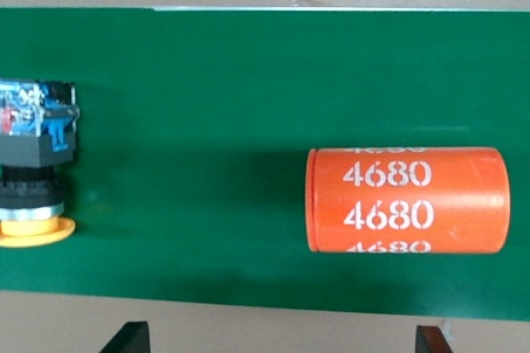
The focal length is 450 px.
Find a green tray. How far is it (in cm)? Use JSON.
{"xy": [205, 105], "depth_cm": 21.6}
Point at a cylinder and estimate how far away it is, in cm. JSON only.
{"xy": [405, 200], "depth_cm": 17.5}
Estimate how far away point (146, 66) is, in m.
0.214
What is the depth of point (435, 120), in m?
0.209
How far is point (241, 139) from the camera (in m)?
0.218
